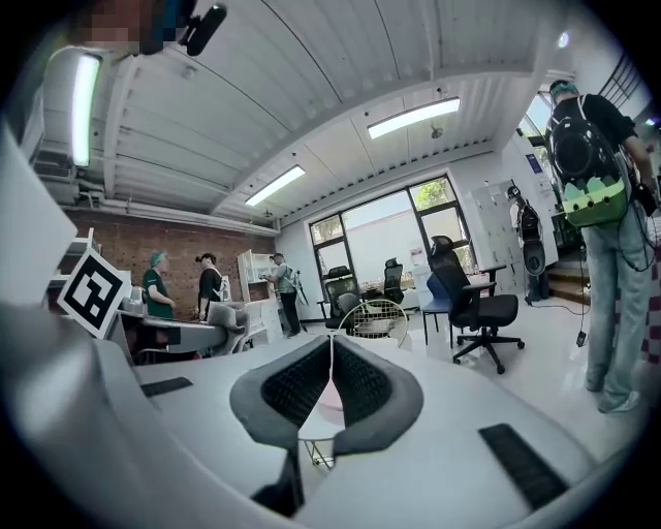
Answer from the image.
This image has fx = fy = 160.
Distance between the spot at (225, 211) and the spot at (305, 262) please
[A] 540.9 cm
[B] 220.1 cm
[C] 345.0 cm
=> [B]
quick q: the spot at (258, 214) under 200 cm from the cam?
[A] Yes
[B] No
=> [B]
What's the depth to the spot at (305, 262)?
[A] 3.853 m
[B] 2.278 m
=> [A]
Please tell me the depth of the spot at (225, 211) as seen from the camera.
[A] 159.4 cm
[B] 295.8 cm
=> [B]
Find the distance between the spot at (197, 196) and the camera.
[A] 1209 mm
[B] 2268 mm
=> [B]
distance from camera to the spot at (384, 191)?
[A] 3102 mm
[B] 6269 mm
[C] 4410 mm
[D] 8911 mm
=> [A]
